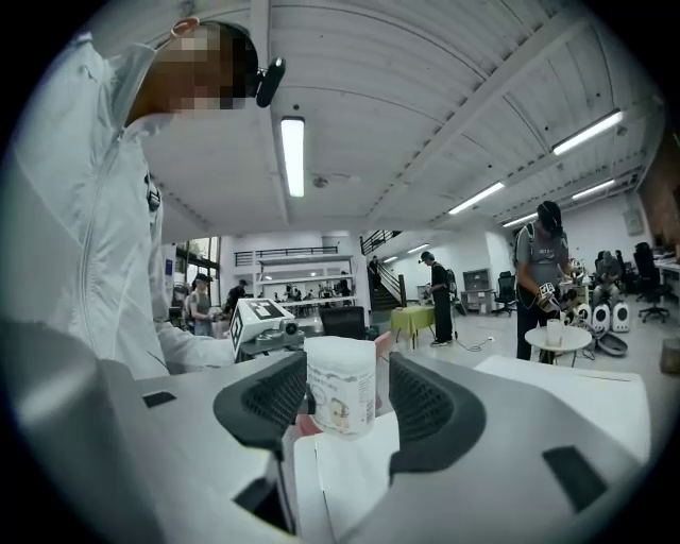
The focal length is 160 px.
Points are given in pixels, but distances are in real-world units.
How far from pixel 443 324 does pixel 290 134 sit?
12.400 feet

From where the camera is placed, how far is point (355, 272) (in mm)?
3914

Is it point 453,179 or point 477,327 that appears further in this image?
point 477,327

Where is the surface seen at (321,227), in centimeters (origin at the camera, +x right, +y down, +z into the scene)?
(-55.4, -117.1, 404.2)

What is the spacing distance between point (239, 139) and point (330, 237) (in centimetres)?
517.8

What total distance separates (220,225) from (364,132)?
13.122 ft

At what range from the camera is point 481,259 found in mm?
4168

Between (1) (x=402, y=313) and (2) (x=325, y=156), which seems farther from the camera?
(1) (x=402, y=313)

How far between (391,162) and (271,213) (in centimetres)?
285.0

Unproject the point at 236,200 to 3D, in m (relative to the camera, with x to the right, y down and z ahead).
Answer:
(-2.190, -1.504, 2.795)

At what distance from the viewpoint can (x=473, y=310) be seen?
4571 mm

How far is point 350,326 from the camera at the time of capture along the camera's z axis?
1.948 metres

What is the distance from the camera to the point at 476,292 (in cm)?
439.1

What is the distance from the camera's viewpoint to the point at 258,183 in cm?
245.5

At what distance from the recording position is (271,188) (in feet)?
8.782

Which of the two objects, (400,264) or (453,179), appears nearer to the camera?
(453,179)

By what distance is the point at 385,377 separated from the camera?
2.179m

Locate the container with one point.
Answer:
(341, 383)
